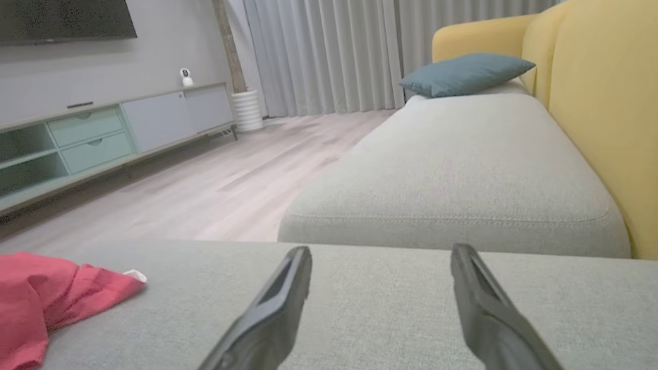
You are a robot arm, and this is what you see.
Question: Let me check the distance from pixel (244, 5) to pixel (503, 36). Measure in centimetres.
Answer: 275.7

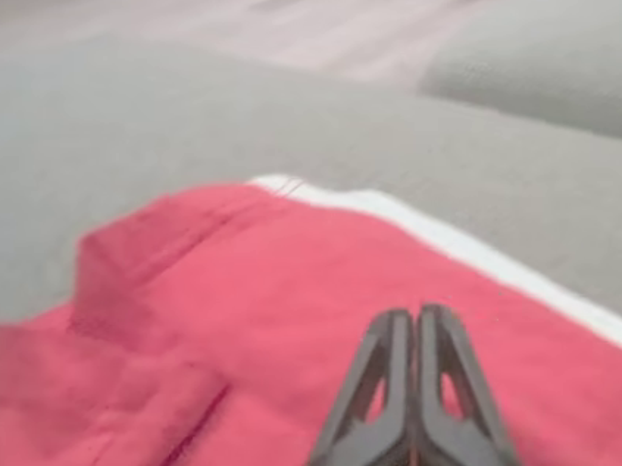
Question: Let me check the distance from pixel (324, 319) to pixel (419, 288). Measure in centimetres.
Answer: 2.8

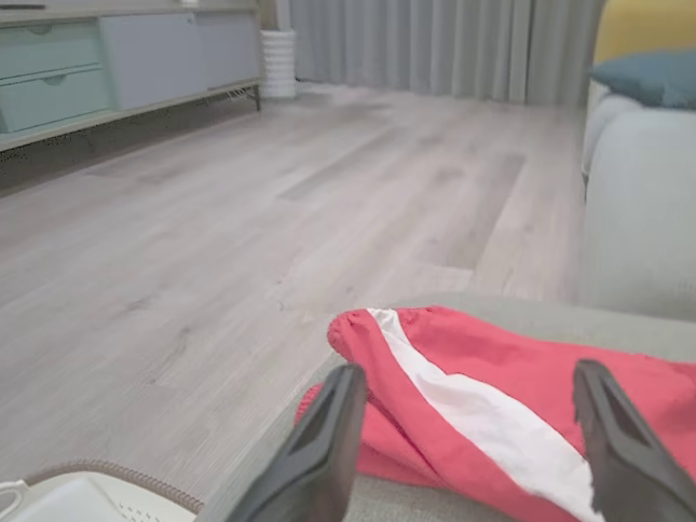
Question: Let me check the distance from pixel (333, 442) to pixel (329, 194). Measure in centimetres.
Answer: 177.9

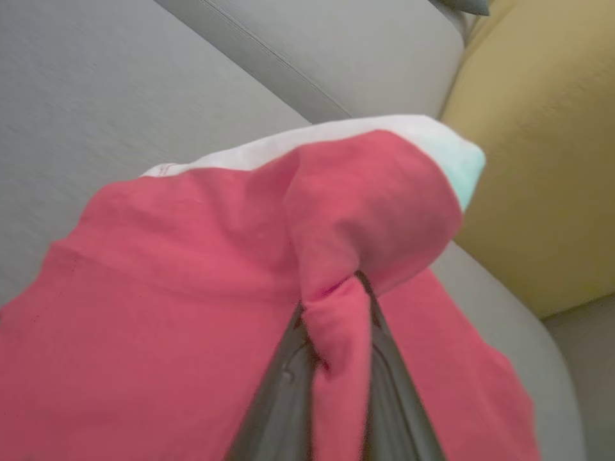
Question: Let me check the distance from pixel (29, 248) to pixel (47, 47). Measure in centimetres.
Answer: 17.5

